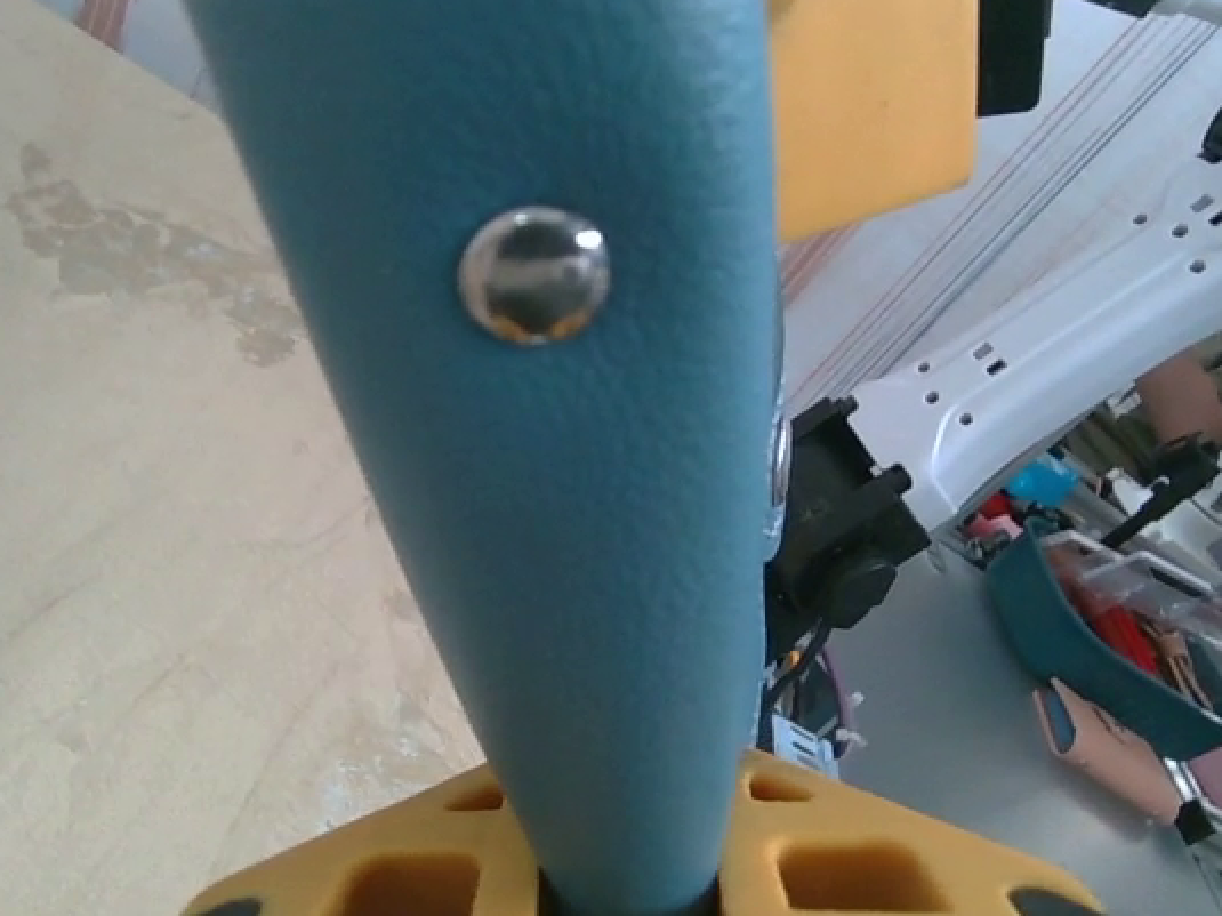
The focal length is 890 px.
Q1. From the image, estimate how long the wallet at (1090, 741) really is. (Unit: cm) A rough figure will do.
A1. about 13 centimeters

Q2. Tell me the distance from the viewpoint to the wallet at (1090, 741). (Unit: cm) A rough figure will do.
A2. about 65 centimeters

